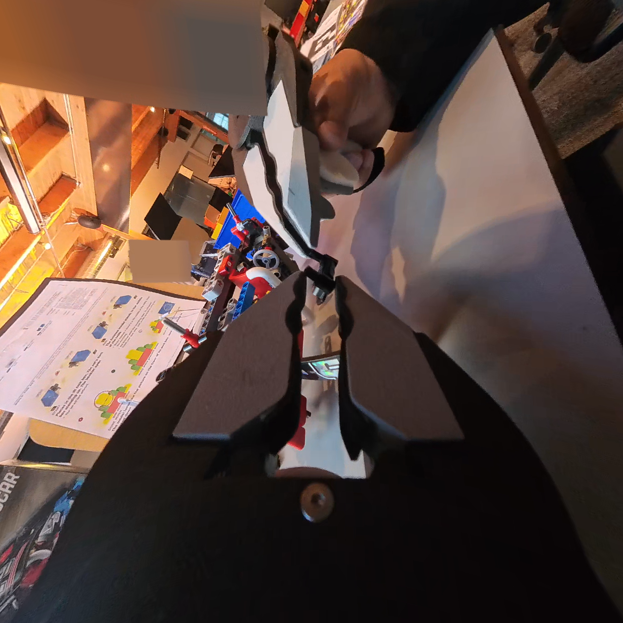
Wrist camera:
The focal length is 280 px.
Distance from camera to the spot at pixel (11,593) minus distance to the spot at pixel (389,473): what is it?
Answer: 35.6 cm
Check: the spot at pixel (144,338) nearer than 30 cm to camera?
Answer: no
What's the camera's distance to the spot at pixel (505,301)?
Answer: 12.5 cm
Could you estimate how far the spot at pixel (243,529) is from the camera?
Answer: 4.8 cm
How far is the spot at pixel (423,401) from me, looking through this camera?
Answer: 7.2 cm
